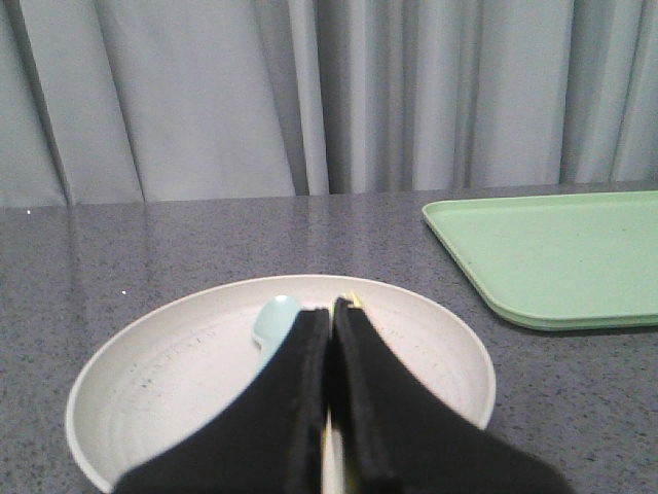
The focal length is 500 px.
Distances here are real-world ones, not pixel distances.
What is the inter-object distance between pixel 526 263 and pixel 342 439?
0.37 meters

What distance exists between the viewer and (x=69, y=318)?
1.173ft

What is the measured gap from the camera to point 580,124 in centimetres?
64.8

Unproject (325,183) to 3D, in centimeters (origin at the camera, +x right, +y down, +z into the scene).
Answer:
(-0.6, -5.2, 64.4)

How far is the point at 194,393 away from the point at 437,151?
46.1 cm

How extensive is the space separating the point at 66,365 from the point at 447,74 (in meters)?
0.50

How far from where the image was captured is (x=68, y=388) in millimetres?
282

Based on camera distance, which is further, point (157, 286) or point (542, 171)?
point (542, 171)

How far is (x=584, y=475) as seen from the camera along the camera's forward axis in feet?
0.69

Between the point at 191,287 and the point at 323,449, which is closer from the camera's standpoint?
the point at 323,449

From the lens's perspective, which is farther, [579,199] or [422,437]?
[579,199]

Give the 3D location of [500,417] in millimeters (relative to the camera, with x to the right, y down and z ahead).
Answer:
(83, 94, 248)

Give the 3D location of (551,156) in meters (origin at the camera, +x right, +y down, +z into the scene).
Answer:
(0.286, -0.087, 0.655)

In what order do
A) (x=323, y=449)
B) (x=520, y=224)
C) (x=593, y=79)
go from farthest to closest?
(x=593, y=79) > (x=520, y=224) > (x=323, y=449)

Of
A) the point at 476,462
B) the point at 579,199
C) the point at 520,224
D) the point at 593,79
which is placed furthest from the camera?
the point at 593,79

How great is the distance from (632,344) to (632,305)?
0.05 metres

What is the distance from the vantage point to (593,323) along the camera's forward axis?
31.0cm

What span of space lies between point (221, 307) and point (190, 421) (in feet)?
0.30

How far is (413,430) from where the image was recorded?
0.07m

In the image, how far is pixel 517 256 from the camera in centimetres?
43.2

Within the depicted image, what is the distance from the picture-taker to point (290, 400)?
7.5 cm

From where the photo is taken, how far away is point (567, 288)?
372 millimetres

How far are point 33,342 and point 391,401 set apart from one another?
0.33 metres
